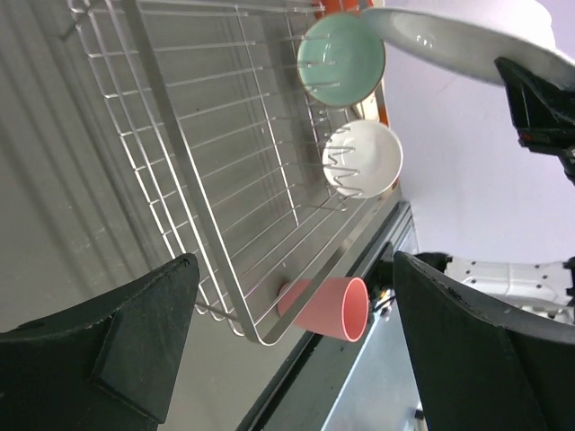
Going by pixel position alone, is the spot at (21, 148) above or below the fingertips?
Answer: above
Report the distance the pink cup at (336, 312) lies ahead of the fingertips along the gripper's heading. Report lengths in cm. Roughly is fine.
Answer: 10
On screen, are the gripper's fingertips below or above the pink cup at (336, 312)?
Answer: above
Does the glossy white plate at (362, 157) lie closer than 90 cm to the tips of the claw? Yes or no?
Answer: yes
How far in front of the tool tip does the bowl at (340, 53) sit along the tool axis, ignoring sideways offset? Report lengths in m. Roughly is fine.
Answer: 0.41
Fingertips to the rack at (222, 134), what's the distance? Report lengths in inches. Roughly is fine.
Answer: 11
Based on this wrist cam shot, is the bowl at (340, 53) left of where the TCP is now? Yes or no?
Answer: no
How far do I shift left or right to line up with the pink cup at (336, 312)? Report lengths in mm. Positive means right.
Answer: 50
